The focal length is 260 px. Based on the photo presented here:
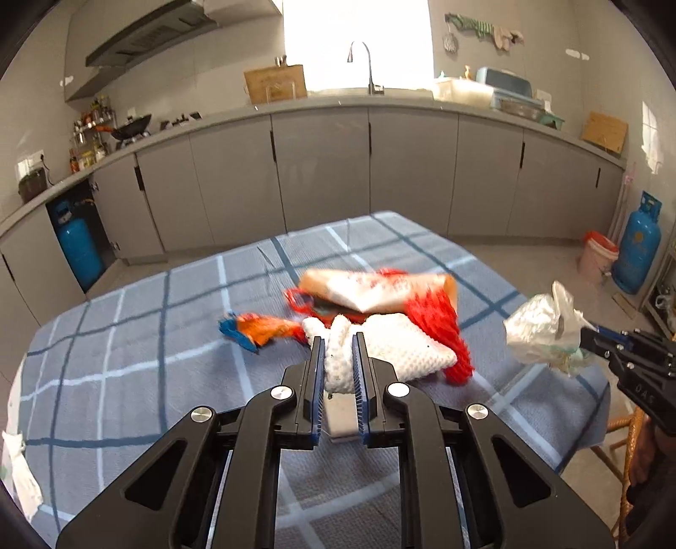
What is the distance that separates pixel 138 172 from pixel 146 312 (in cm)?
125.5

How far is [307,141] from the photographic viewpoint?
3.418 feet

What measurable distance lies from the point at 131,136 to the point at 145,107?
0.46 m

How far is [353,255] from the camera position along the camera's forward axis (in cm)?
41.9

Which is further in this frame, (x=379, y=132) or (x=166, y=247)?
(x=166, y=247)

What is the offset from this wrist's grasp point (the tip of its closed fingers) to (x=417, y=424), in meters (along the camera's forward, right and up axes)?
(-0.071, 0.022, -0.005)

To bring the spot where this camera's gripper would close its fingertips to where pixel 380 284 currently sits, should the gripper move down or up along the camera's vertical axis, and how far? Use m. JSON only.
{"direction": "up", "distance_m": 0.027}

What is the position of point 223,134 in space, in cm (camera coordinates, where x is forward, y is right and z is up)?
(100.1, -51.5, 66.1)

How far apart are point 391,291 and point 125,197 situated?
1.66 m

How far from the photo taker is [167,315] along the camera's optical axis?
1.062 feet

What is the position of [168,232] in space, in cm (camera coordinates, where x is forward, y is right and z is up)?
(129.8, -97.6, 26.0)

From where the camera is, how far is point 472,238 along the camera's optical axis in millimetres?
1321

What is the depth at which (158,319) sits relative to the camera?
318 mm

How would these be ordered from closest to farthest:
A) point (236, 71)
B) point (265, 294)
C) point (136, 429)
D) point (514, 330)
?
point (514, 330)
point (136, 429)
point (265, 294)
point (236, 71)

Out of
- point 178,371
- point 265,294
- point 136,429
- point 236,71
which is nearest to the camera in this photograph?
point 136,429

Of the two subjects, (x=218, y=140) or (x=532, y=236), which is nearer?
(x=218, y=140)

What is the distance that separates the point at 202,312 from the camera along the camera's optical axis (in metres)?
0.33

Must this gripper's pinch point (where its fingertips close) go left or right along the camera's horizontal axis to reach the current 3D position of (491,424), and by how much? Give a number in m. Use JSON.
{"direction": "right", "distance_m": 0.044}

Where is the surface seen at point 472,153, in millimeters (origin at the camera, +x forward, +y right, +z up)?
(1032, 668, 600)

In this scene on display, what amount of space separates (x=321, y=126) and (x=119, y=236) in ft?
4.78

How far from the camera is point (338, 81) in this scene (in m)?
1.28

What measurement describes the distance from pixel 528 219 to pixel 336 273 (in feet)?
4.98

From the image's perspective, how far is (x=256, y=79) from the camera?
1160 mm

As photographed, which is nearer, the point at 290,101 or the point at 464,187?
the point at 290,101

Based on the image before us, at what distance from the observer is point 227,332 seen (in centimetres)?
27.3

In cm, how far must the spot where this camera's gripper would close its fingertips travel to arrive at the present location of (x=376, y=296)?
12.4

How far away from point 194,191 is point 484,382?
1403 millimetres
